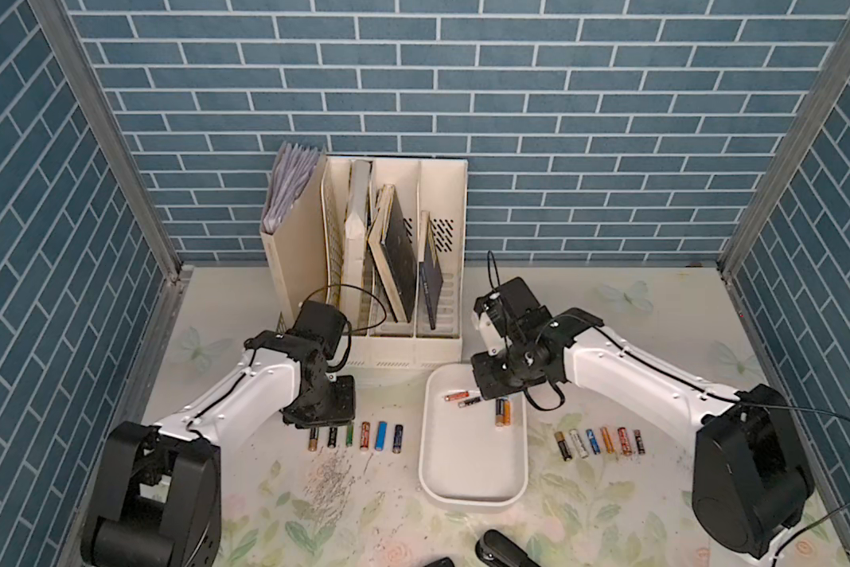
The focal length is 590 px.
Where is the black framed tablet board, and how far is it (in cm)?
(392, 254), 99.3 cm
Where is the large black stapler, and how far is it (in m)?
(493, 549), 0.810 m
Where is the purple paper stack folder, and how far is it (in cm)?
(298, 163), 96.7 cm
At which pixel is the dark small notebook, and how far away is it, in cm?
(431, 279), 119.8 cm
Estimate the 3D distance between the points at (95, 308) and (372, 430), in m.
0.515
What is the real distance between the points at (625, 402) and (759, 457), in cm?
12.9
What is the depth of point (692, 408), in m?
0.533
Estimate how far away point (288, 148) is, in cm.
99.1
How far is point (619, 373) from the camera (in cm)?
60.1
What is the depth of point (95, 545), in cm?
47.8
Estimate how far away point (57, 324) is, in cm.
88.9
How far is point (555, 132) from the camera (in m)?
1.037
